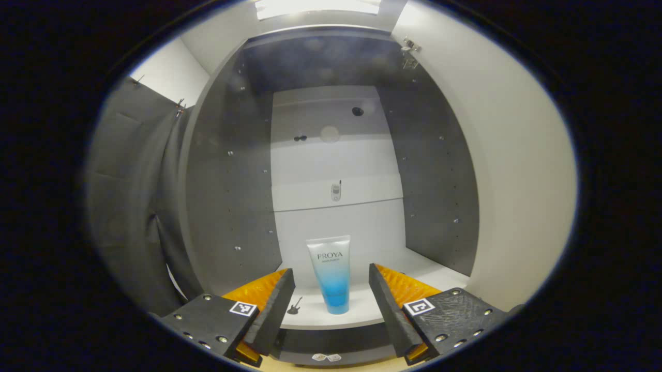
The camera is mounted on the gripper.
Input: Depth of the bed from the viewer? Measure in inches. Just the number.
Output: Not found.
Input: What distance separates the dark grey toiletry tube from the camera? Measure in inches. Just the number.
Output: No dark grey toiletry tube visible.
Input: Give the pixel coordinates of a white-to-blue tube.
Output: (331, 274)
